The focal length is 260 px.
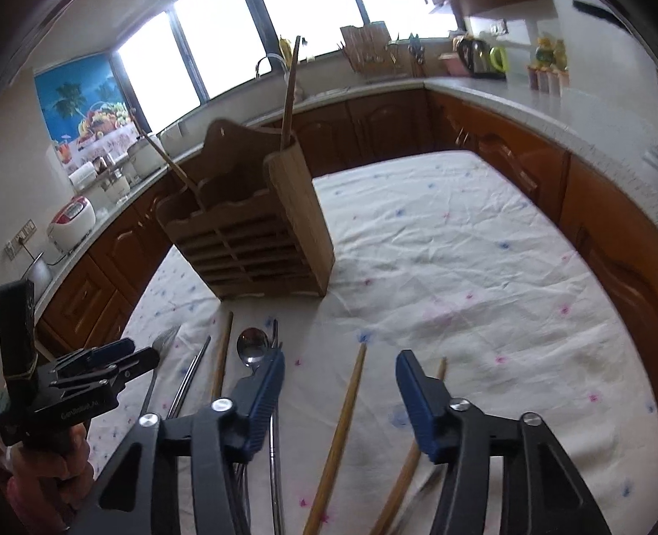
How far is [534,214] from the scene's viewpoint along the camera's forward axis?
0.231 m

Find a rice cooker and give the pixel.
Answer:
[70, 224]

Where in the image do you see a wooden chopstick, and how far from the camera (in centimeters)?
(345,425), 14.8 centimeters

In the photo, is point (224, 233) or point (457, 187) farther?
point (457, 187)

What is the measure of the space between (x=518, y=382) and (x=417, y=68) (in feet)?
5.704

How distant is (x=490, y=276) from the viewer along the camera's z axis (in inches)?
7.67

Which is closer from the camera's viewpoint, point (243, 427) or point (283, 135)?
point (243, 427)

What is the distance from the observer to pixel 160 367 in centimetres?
23.7

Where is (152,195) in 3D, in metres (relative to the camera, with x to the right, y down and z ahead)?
(-0.976, -0.415, 1.175)

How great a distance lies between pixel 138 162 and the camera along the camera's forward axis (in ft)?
4.455

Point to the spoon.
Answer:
[252,345]

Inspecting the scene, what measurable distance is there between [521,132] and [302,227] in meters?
0.413

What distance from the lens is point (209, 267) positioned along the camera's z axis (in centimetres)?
24.5

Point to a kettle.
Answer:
[477,57]

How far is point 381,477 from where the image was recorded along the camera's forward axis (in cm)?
11.6

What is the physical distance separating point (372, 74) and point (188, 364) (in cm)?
168.7

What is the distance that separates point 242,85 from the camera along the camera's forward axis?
1442 millimetres

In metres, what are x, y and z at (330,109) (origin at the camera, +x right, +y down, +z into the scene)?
(0.003, -0.718, 1.029)

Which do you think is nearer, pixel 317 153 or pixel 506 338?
pixel 506 338

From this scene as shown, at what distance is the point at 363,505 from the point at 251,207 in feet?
0.704

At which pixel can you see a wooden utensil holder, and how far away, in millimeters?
[255,236], 206 millimeters

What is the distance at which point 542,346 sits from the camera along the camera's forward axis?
135 mm

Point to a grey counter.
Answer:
[525, 100]
